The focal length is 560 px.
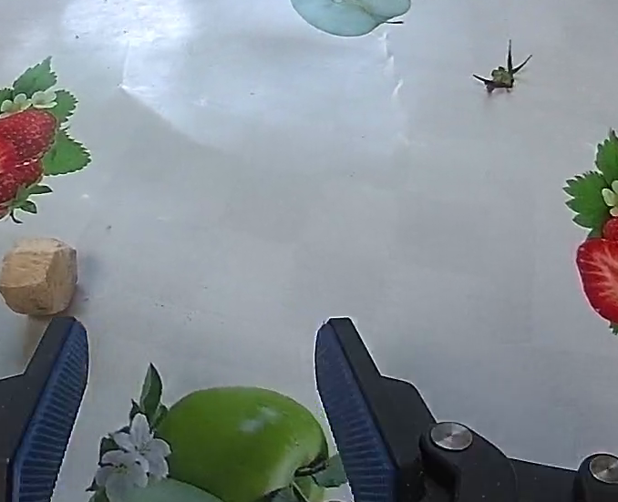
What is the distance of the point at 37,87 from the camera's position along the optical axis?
23.4 cm

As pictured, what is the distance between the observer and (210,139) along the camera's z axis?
21.4cm

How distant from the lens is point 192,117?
22.0 centimetres

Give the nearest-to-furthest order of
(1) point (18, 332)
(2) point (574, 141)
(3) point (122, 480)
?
(3) point (122, 480) < (1) point (18, 332) < (2) point (574, 141)

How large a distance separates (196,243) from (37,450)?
4.54 inches

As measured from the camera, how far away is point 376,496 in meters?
0.085

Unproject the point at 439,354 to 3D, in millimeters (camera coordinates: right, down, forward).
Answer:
(41, 32, 168)

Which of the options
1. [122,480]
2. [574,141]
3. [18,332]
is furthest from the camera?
[574,141]

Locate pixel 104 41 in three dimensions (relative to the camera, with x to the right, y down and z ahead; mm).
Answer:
(-99, -103, 250)

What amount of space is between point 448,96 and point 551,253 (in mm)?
79

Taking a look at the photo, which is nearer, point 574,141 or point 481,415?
point 481,415

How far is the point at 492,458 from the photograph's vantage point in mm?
81

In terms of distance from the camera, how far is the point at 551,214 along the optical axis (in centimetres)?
19.2

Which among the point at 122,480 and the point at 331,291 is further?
the point at 331,291

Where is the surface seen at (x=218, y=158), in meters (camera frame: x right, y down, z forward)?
(-0.034, -0.035, 0.209)

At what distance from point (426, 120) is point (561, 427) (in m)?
0.126

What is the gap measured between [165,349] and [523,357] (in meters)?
0.112

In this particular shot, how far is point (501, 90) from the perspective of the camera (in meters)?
0.223

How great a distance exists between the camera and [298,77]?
0.755 ft

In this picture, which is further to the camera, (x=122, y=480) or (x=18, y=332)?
(x=18, y=332)

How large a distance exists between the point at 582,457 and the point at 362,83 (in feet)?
0.544

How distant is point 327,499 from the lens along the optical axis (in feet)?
0.484

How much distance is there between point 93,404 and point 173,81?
0.143 meters
